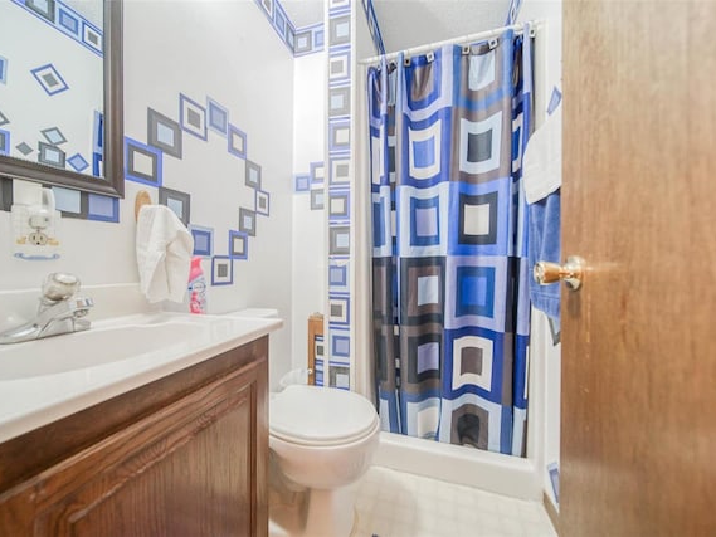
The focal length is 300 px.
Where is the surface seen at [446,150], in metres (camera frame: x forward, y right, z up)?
(1.37, 0.40, 0.54)

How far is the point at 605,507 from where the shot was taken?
428mm

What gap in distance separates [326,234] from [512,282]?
86 centimetres

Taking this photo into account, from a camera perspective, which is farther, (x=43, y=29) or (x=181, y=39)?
(x=181, y=39)

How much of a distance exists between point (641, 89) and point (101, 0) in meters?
1.19

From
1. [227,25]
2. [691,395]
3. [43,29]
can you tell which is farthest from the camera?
[227,25]

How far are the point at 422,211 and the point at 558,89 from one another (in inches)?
25.6

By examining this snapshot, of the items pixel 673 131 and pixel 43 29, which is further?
pixel 43 29

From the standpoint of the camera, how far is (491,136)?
1347 mm

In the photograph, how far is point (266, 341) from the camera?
2.41 ft

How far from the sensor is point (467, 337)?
1.39m

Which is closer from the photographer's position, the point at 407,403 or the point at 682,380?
the point at 682,380

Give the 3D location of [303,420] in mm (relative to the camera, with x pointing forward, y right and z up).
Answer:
(993, -184, -510)

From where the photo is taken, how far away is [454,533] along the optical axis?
3.53ft

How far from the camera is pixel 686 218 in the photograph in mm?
303

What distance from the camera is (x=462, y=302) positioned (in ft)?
4.56

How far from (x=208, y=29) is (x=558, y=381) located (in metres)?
1.85

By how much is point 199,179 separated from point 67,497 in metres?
1.00

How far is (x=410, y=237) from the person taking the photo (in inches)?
56.2

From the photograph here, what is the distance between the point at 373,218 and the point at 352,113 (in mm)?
486

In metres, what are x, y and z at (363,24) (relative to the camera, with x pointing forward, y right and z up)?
(1.42, 0.02, 1.16)

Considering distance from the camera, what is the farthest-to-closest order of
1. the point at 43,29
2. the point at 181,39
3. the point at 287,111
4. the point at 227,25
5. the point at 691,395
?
the point at 287,111, the point at 227,25, the point at 181,39, the point at 43,29, the point at 691,395

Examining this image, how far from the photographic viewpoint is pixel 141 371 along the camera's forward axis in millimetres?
414
